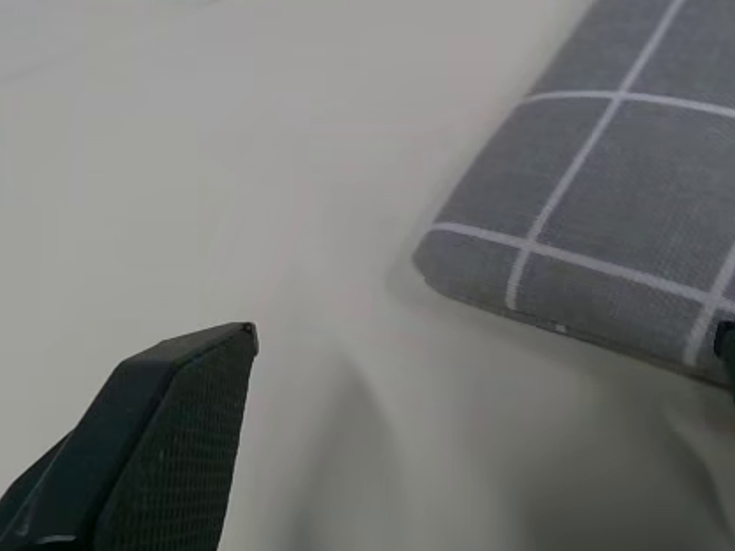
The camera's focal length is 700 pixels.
Input: which is nearer, the spot at 619,476 or the spot at 400,217
Output: the spot at 619,476
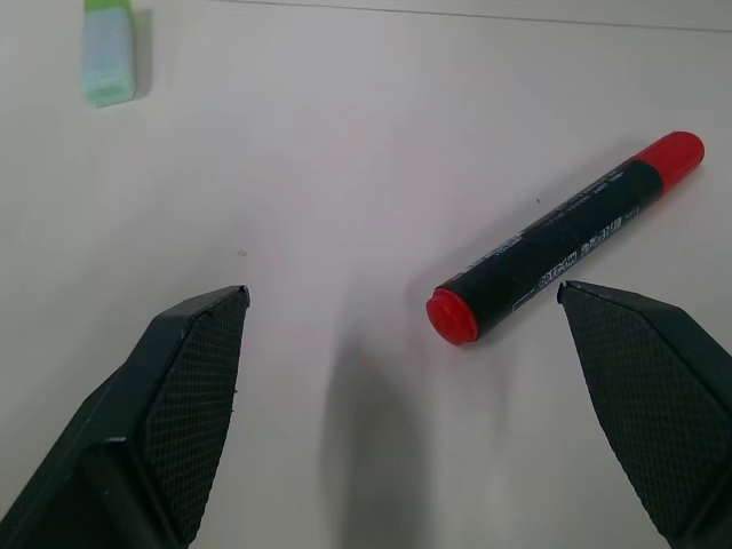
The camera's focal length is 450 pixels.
Input: which is nearer, the spot at 631,361 or the spot at 331,480
Output: the spot at 631,361
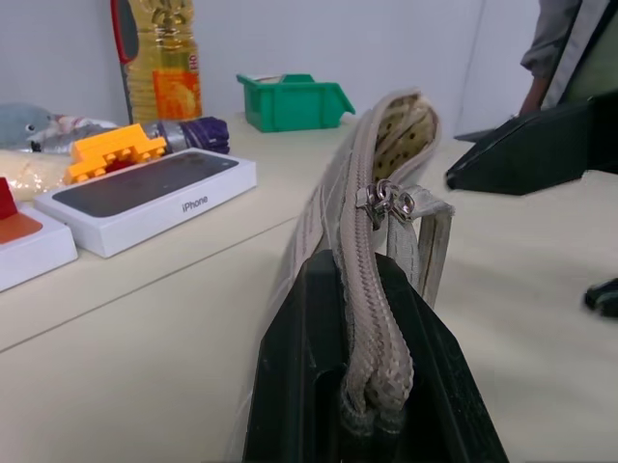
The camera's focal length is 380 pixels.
Input: which is nearer, the spot at 510,157 or the spot at 141,219
Output: the spot at 510,157
